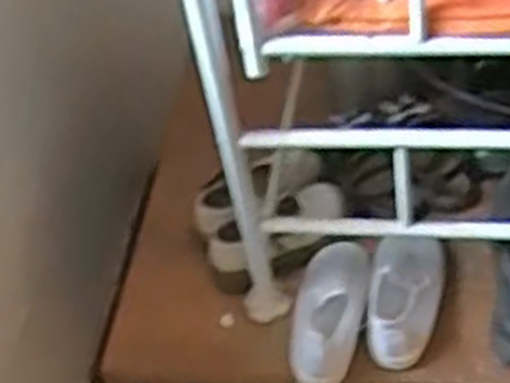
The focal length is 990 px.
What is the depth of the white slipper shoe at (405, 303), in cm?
107.6
